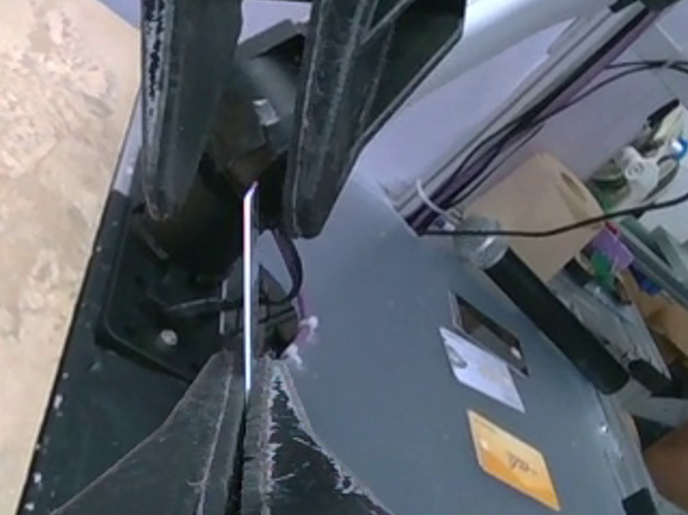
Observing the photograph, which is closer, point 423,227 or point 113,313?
point 113,313

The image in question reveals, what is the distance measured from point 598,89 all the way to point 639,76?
0.129ft

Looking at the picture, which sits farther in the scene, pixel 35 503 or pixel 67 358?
pixel 67 358

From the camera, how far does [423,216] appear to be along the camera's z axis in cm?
81.6

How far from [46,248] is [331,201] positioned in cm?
31.7

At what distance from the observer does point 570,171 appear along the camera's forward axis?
938 mm

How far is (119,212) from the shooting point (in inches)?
19.77

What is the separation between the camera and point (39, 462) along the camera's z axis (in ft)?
1.139

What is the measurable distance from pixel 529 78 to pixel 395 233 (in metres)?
0.184

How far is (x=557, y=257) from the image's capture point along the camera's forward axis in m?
0.871

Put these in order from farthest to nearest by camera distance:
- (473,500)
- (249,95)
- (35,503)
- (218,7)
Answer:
(473,500)
(249,95)
(35,503)
(218,7)

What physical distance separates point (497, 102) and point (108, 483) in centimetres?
73.2

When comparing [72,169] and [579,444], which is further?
[579,444]

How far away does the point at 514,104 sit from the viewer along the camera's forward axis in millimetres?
769

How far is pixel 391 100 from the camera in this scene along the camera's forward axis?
0.186 metres

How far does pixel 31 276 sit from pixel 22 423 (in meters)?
0.089

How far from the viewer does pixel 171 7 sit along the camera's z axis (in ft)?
0.504

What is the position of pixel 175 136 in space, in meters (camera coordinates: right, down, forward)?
(-0.032, -0.023, 0.157)

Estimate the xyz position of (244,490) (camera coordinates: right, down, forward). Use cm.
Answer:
(-1.1, 2.5, 9.0)

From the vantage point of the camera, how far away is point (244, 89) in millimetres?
421

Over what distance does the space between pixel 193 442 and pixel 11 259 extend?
13.68 inches

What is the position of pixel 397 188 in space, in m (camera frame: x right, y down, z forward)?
(0.052, -0.068, 0.827)

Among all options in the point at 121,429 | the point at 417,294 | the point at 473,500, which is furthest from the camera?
the point at 417,294
